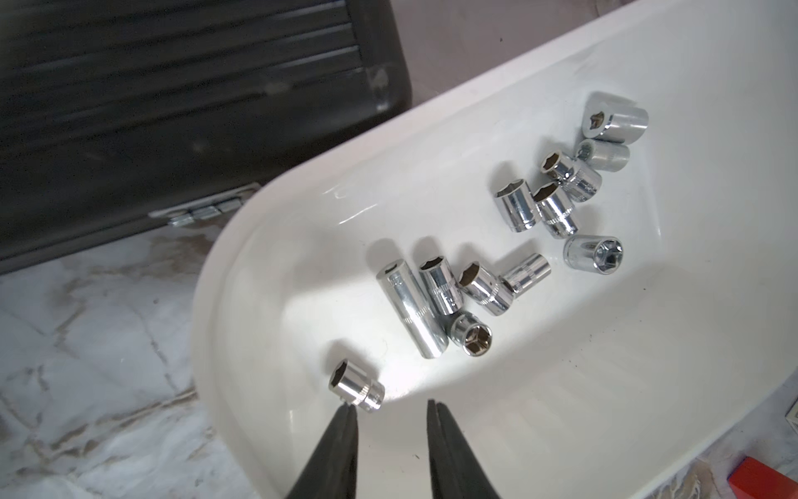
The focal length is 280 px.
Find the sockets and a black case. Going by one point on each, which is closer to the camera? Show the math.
Sockets: at (435, 287), depth: about 13.9 cm
Black case: at (173, 86), depth: about 6.5 cm
Compare the depths: 6.5 < 13.9
Closer to the camera: black case
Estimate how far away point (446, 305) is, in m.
0.139
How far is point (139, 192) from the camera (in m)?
0.070
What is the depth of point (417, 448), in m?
0.159
